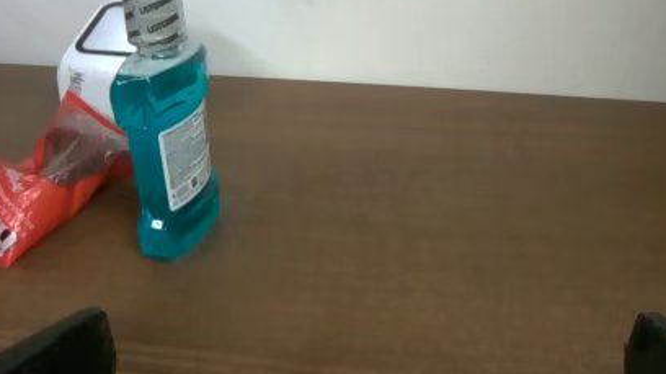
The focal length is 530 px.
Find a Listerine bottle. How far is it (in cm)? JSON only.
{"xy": [160, 87], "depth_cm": 29.8}
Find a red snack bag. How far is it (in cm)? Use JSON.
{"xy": [15, 200], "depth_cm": 34.1}
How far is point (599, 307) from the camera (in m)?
0.337
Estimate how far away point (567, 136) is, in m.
0.545
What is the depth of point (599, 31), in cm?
60.0
